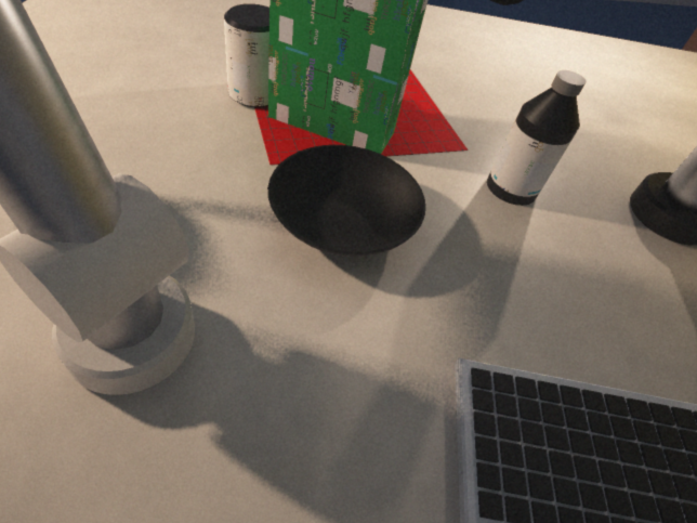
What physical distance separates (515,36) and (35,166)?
92.0 cm

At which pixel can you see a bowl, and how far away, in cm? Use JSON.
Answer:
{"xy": [346, 199], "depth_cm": 52.1}

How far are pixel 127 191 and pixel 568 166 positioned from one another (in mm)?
570

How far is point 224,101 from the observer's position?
0.618 meters

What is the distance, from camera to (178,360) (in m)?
0.361

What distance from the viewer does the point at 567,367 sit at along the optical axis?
1.401ft

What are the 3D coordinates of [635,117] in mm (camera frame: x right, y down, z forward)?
(467, -236, 750)

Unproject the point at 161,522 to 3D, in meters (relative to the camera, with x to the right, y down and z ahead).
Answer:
(-0.123, 0.171, 0.305)

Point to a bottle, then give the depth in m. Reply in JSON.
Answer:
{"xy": [537, 141], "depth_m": 0.497}

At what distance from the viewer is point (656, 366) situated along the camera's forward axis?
0.442 m

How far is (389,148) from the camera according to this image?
59.9cm

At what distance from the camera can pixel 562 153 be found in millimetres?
512

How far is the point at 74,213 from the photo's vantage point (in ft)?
0.822

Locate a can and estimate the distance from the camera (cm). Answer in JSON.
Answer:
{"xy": [248, 53], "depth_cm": 55.3}

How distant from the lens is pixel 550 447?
36.2cm

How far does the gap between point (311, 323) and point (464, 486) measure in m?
0.176

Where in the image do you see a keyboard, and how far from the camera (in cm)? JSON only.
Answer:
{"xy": [608, 472], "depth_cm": 35.4}

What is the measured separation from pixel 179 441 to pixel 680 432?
0.396 metres
